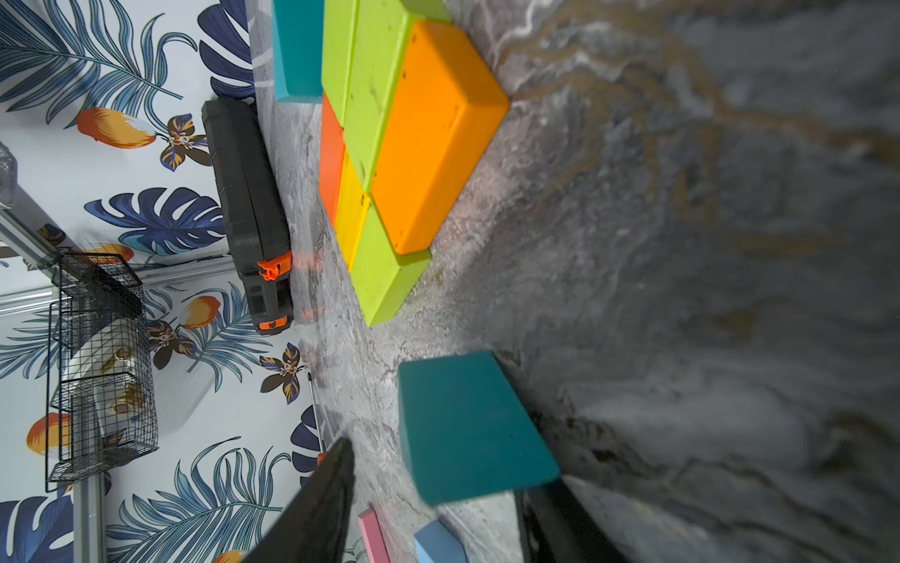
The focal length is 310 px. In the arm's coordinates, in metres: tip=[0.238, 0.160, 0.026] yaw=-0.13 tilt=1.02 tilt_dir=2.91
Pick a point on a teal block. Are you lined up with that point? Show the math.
Teal block: at (468, 429)
Where the gripper would land if lowered vertically: (498, 420)
Error right in the image ≈ 0.016 m (as if seen from straight overhead; perspective puts the point's pixel left of the landing spot)
Error up in the image ≈ 0.024 m (as if seen from straight overhead; perspective puts the point's pixel below the landing spot)
Image right, in the arm's axes = (cos(yaw), sin(yaw)) = (cos(-0.13), sin(-0.13)) = (0.992, -0.130)
Image up, in the arm's axes = (-sin(yaw), cos(yaw)) = (0.130, 0.992)
Move = error right · image right + error up · image up = 0.016 · (0.992, -0.130) + 0.024 · (0.130, 0.992) = (0.019, 0.022) m
Goal = tip + move = (0.238, 0.160) + (0.019, 0.022) = (0.257, 0.182) m
Distance to move = √(0.019² + 0.022²) = 0.029 m
Lined up (within 0.02 m)? 0.029 ≥ 0.02, so no
